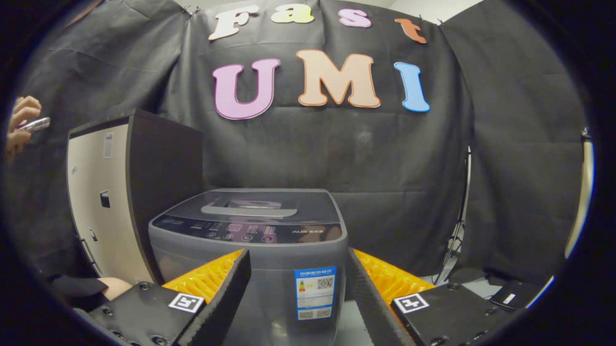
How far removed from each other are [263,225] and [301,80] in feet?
2.169

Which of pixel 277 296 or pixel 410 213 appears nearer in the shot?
pixel 277 296

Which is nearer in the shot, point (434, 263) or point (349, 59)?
point (349, 59)

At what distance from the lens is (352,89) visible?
28.51 inches

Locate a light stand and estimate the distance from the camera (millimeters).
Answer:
(462,215), 861 millimeters

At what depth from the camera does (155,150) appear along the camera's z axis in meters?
0.304

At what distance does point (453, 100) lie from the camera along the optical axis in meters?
0.749

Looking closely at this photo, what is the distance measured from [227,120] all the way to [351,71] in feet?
1.832

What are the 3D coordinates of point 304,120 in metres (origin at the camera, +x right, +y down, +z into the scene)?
(-0.013, -0.225, 0.733)

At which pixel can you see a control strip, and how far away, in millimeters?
(250, 232), 272 millimeters

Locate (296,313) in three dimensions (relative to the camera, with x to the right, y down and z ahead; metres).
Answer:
(-0.016, 0.258, 0.244)

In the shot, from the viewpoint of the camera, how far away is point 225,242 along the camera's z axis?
230mm

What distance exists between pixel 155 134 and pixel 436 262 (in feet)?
4.484

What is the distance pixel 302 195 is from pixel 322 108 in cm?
42.4

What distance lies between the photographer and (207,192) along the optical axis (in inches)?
20.33

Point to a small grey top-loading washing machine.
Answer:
(250, 264)

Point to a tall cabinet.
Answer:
(110,203)

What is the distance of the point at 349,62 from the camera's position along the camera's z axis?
0.715 metres

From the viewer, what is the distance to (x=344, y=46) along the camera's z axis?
0.720 metres

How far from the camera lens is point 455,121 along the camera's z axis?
764mm

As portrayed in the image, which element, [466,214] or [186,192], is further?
[466,214]
